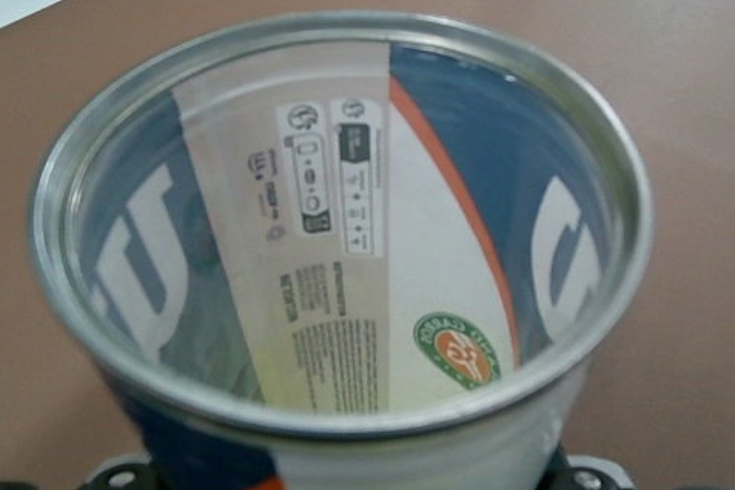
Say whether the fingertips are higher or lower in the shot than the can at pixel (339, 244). Lower.
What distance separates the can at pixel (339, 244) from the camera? 6.5in.
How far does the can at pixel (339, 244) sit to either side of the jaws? 0.3in to the left.
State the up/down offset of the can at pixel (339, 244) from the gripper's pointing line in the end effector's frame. 2.1in up.
